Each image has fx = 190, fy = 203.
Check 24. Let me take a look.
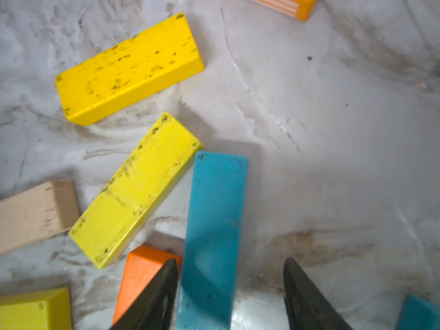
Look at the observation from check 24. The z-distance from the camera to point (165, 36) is 11.2cm.
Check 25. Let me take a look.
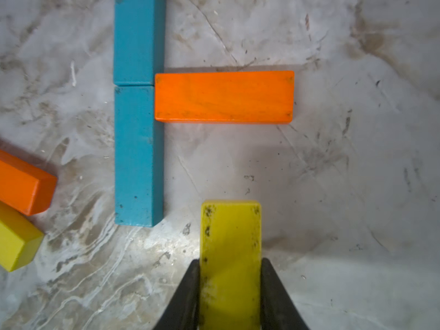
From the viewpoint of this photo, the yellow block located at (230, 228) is 8.3cm away.
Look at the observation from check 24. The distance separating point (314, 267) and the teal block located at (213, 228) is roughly 6.2cm.
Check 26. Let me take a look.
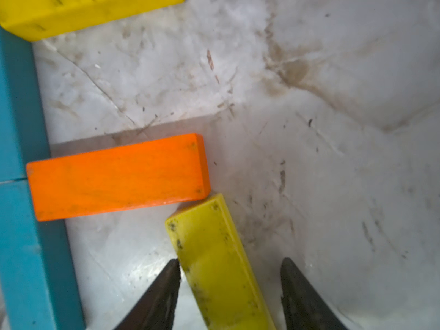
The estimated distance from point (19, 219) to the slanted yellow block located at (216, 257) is 10.2cm.
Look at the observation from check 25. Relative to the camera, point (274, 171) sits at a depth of 12.6cm.
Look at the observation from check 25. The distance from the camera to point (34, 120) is 16.2cm.
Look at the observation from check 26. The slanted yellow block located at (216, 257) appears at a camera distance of 8.6cm.
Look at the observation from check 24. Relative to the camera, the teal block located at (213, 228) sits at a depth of 10.0cm.
